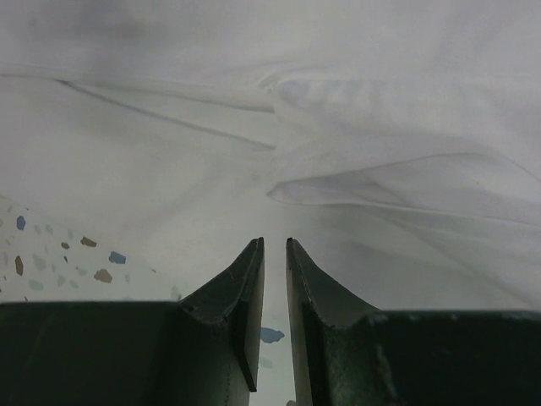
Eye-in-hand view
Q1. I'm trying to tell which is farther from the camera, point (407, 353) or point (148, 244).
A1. Point (148, 244).

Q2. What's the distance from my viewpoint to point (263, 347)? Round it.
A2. About 22 cm.

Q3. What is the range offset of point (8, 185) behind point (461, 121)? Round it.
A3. About 15 cm.

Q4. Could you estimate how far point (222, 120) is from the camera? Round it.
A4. About 20 cm.

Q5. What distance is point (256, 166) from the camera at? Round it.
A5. About 20 cm.

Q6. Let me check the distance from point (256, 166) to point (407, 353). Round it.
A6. About 17 cm.

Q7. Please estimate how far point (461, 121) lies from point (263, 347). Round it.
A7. About 18 cm.

